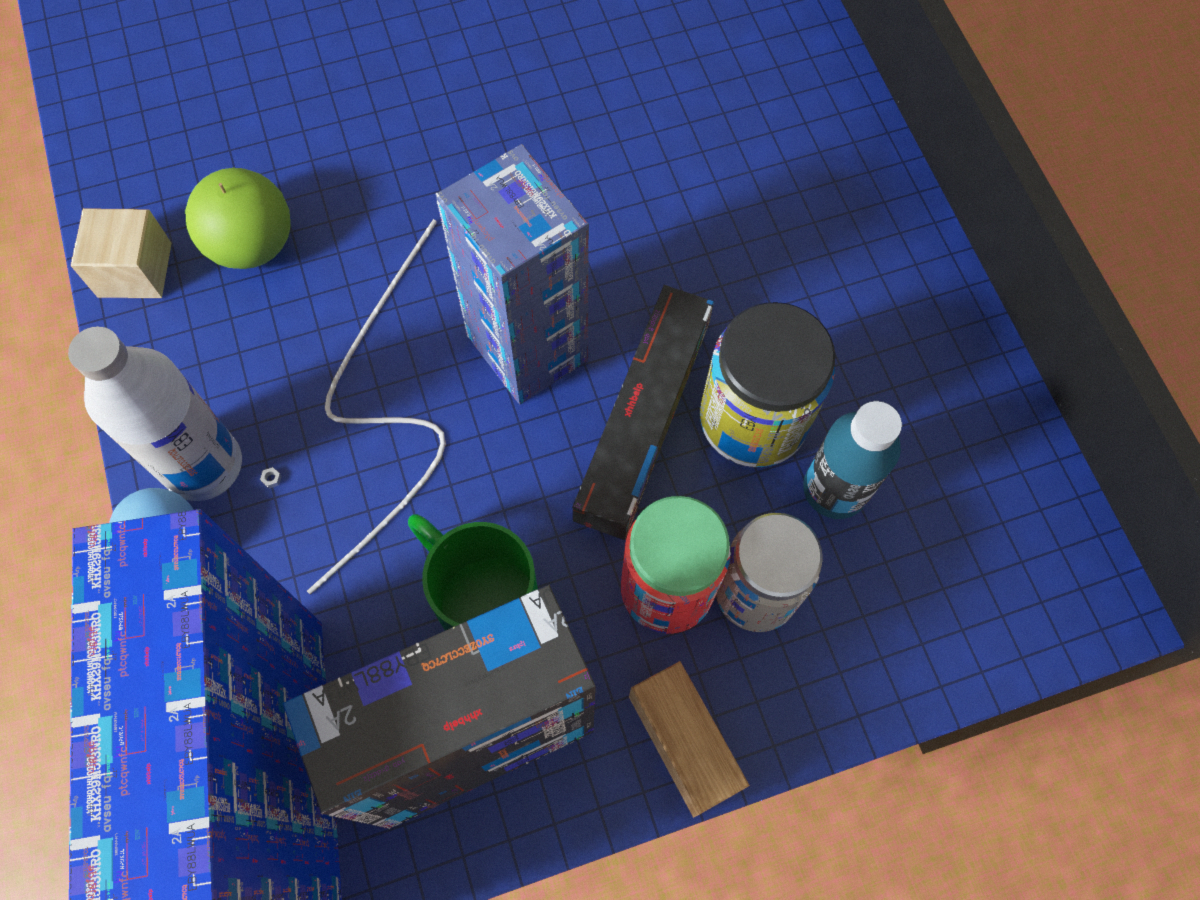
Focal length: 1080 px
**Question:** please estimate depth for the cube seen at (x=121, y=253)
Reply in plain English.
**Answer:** That's 83.5 cm.

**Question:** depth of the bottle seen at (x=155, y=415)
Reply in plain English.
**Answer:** About 69.1 cm from the camera.

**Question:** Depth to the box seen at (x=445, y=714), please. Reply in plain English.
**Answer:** About 56.3 cm.

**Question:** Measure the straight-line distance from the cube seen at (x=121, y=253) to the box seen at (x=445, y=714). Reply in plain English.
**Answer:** Around 49.1 cm, point to point.

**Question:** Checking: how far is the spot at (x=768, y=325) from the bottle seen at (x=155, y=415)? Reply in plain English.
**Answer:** Around 40.8 cm.

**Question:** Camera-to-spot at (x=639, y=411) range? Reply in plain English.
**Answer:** Around 80.9 cm.

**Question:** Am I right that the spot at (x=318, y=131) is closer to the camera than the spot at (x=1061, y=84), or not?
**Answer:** yes

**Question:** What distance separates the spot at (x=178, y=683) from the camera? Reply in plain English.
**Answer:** Depth: 50.7 cm.

